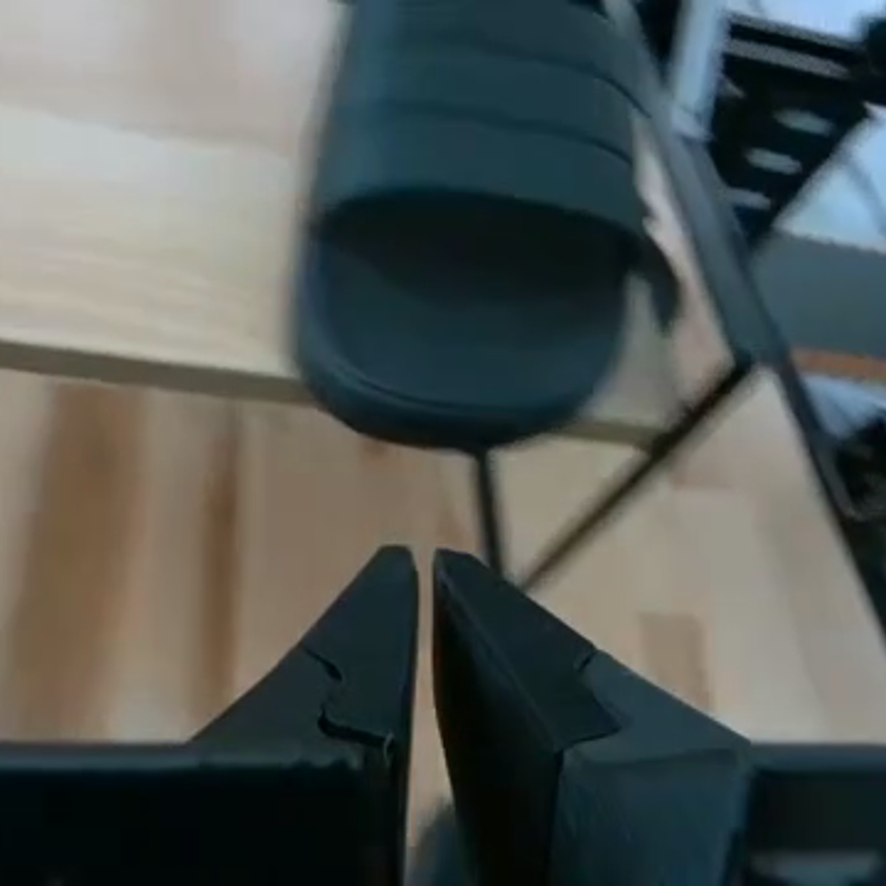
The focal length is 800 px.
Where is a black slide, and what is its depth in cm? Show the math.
Position in the image: (473, 244)
Edge pixels: (308, 225), (643, 225)
Size in the image = 643 - 308 = 335 px
Real size ~ 8.6 cm
Distance from the camera = focal length * real size / size in the image = 800 * 8.6 / 335 = 20.5 cm
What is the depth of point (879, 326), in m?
1.881
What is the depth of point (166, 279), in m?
0.220
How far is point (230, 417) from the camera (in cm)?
37.5
